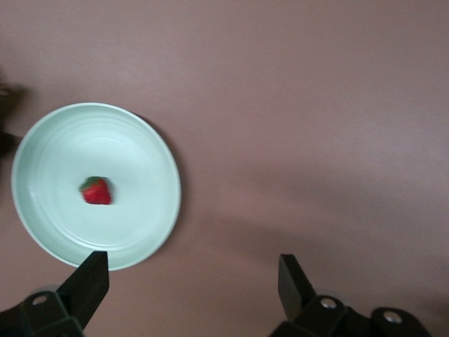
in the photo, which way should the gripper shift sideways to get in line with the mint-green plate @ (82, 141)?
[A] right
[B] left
B
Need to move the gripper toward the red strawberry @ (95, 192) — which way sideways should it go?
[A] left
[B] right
A
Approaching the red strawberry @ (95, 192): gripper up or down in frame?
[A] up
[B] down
A
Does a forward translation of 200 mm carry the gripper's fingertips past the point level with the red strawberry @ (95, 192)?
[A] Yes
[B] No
A
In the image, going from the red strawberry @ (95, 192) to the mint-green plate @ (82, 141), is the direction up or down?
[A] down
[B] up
B
